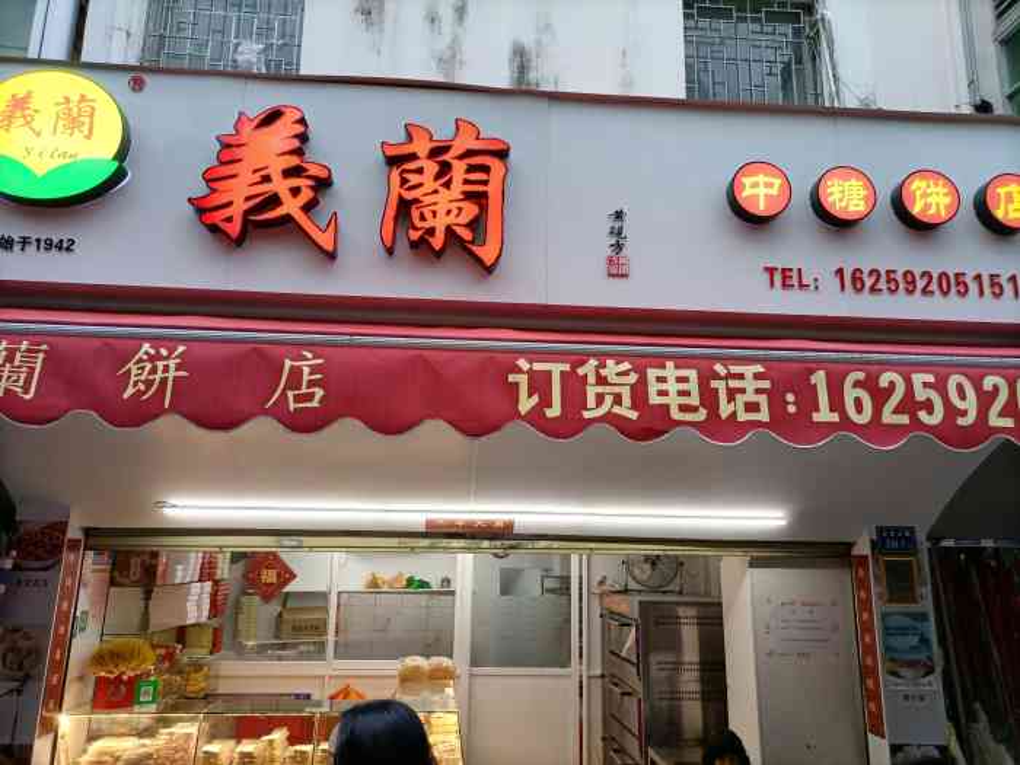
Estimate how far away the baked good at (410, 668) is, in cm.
380.0
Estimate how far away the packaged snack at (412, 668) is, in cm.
380.0
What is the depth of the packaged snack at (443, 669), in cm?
381.0
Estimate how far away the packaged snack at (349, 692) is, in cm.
384.5
